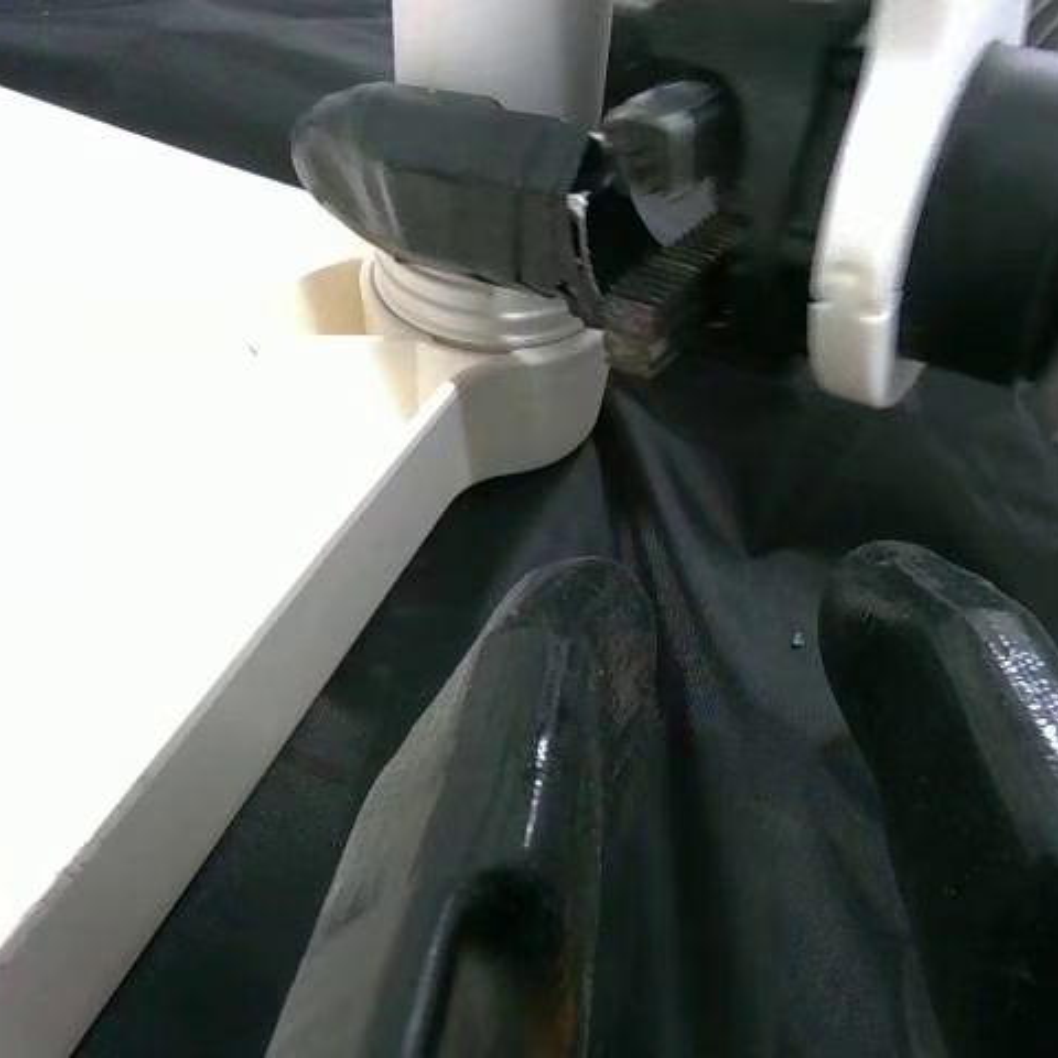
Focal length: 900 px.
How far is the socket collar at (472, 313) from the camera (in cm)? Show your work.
Real size ≈ 4.5 cm
Edge pixels: (364, 284), (564, 338)
Size in pixels = sqrt((564 - 364)^2 + (338 - 284)^2) = 207 px
Distance from the camera = focal length * real size / size in pixels = 900 * 4.5 / 207 = 19.6 cm
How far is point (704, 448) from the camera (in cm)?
25.2
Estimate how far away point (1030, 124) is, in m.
0.105
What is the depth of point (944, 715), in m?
0.069
